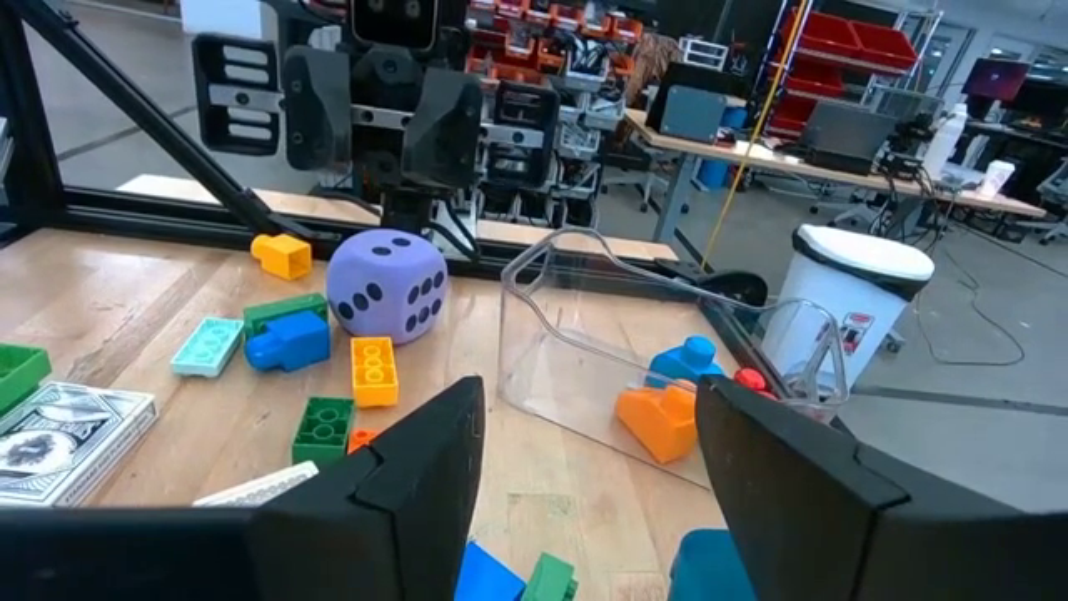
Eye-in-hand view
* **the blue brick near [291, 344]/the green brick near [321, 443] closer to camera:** the green brick
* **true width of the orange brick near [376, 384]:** 3.3 centimetres
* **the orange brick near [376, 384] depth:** 40.1 centimetres
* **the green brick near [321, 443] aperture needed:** 3.3 centimetres
